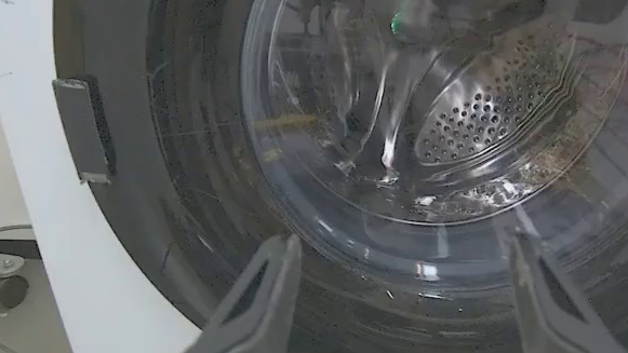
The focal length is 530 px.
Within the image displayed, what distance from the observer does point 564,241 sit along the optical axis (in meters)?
0.395

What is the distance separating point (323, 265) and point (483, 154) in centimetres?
15.1

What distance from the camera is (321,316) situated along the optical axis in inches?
15.51

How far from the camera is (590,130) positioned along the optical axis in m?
0.385

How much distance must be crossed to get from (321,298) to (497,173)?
0.557 feet

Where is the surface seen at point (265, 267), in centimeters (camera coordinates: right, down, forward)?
(-0.9, 1.7, 10.1)

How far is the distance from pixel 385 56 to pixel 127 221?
0.666ft

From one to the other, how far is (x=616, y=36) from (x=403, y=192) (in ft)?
0.635

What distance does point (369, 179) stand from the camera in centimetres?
41.4

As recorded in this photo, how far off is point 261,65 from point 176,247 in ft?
0.437

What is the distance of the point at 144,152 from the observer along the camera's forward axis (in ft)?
1.136

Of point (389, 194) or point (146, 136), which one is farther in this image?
point (389, 194)

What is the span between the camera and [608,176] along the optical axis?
1.268 feet

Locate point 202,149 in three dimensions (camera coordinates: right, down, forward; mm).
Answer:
(-70, -16, 359)

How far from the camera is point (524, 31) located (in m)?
0.360

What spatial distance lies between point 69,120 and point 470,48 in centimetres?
25.6

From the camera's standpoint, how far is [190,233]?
0.369 meters

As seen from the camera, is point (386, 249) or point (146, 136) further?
point (386, 249)

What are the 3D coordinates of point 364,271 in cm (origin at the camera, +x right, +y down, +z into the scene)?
(3.8, 7.4, 40.5)

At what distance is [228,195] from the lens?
37.3 cm
